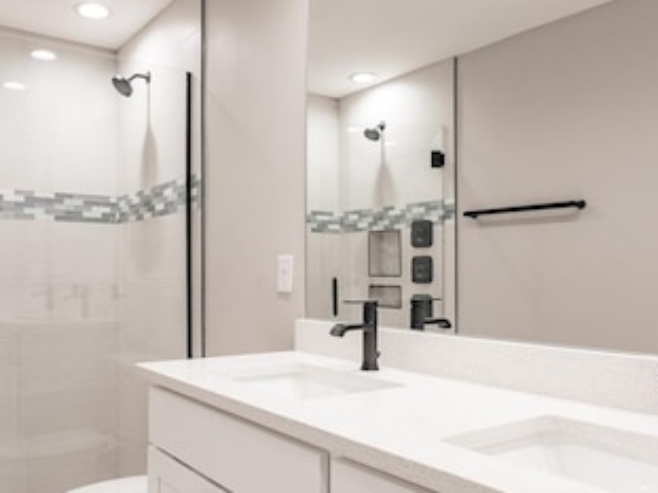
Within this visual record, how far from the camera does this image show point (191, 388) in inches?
56.1

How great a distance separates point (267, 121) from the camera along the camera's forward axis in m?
2.23

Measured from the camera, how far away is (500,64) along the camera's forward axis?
151 centimetres

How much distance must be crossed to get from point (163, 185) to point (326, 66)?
44.7 inches

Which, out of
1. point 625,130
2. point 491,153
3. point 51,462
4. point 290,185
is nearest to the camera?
point 625,130

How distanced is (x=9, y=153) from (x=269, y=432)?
85.5 inches

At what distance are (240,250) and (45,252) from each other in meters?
1.02

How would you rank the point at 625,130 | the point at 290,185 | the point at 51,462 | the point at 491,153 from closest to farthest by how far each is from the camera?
the point at 625,130 < the point at 491,153 < the point at 290,185 < the point at 51,462

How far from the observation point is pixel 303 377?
5.86 ft

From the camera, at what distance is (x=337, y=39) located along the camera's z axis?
1.95 m

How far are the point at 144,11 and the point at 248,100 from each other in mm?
992

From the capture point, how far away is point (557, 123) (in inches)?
54.9

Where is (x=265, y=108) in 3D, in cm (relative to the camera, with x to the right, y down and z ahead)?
(-24, -49, 224)

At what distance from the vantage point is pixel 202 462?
1.40m

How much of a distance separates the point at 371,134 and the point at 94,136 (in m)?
1.61

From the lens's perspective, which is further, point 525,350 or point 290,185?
point 290,185

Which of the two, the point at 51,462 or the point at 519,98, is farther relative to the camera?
the point at 51,462

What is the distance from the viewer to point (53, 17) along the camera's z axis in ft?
9.70

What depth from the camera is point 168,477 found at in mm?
1543

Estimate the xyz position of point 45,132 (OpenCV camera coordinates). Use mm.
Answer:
(-1303, -520, 2775)

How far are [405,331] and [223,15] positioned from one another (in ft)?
4.98

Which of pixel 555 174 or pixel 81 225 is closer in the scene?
pixel 555 174

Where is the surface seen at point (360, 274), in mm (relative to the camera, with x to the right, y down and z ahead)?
(90, 88, 1909)
